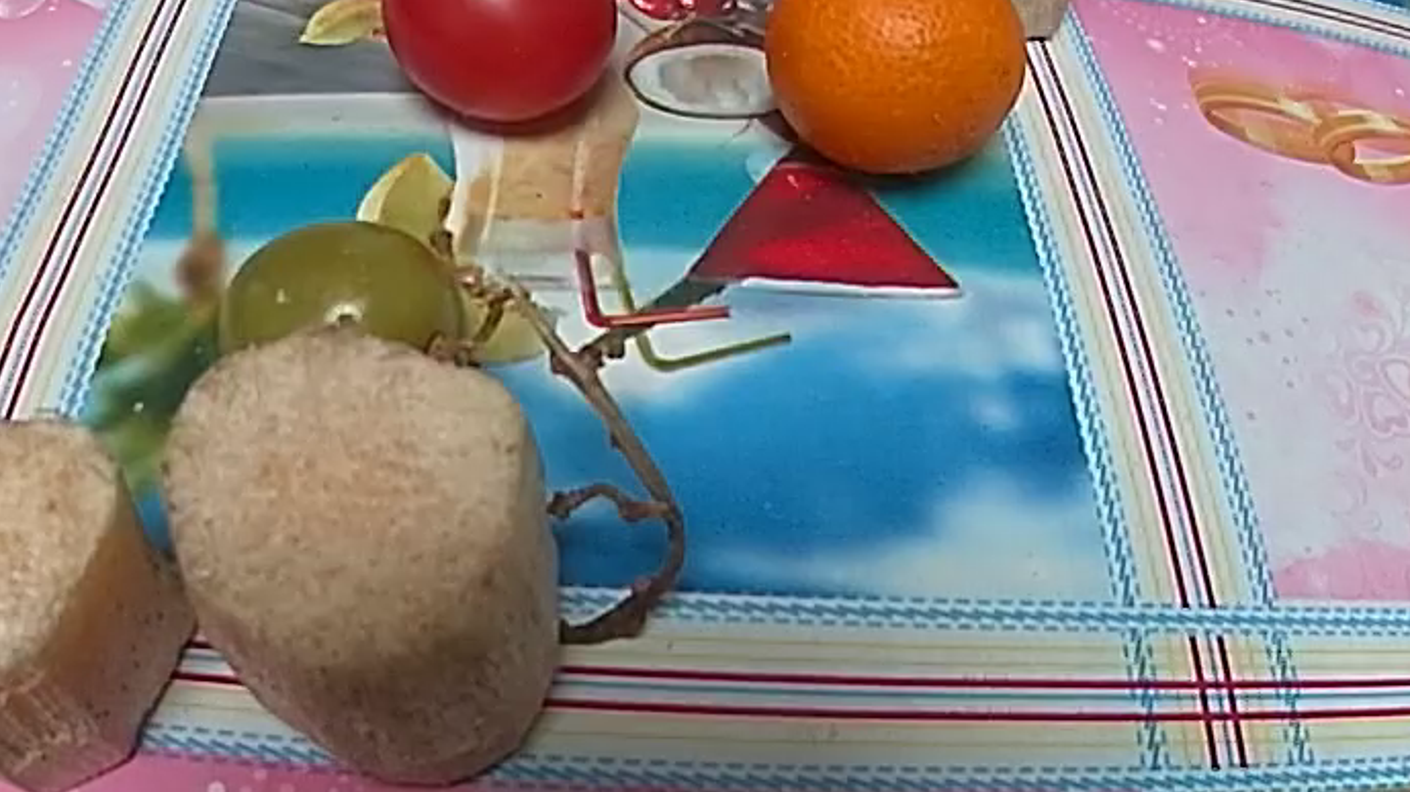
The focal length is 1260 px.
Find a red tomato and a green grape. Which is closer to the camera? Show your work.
Red tomato: at (502, 17), depth ≈ 15.6 cm
Green grape: at (330, 275), depth ≈ 12.5 cm
Compare the depths: 12.5 < 15.6
Closer: green grape
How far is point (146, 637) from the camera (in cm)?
11.4
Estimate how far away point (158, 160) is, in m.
0.172
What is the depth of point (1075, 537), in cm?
13.4
